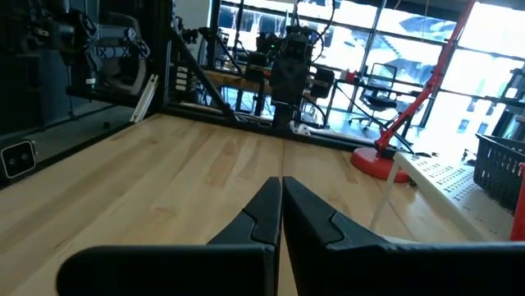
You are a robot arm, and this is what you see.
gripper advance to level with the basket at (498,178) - 0.13 meters
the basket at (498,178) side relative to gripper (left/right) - Right
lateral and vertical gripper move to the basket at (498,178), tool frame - Right by 0.22 meters, then down by 0.06 meters
